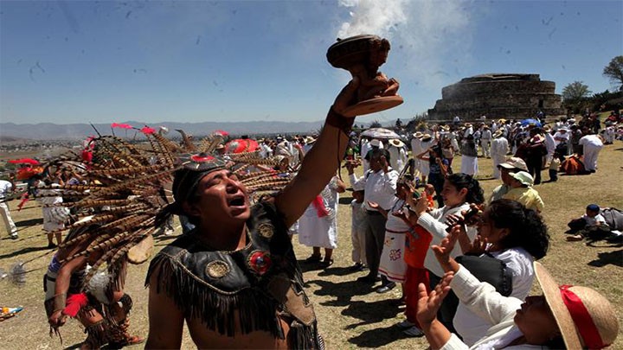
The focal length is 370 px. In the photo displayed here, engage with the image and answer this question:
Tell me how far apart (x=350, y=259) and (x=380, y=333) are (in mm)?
2344

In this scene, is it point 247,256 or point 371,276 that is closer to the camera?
point 247,256

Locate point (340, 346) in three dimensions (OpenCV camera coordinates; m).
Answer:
(0.32, 1.89, 4.05)

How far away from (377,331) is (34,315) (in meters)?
4.93

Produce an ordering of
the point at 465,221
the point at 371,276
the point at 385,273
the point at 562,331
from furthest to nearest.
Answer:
1. the point at 371,276
2. the point at 385,273
3. the point at 465,221
4. the point at 562,331

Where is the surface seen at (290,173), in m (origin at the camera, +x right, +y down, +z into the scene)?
(-0.14, -0.01, 2.40)

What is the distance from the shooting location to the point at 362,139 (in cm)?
1438

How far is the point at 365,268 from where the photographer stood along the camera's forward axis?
6141 millimetres

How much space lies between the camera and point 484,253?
112 inches

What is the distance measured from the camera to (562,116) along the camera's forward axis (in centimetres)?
3459

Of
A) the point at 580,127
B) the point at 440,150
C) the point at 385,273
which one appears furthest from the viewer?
the point at 580,127

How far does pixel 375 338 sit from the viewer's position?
4.16 meters

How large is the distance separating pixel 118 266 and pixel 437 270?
8.40 feet

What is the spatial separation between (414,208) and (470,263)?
1006 millimetres

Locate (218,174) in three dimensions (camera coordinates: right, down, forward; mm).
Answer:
(-461, -4, 1827)

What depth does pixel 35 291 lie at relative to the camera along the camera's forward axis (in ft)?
20.5

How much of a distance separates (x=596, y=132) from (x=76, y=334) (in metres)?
25.2

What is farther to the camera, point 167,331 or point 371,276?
point 371,276

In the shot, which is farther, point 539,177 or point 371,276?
point 539,177

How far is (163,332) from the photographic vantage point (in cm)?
161

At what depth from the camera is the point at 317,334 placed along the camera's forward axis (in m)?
1.85

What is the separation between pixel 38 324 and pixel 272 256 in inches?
202

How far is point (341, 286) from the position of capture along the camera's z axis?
5.55 m
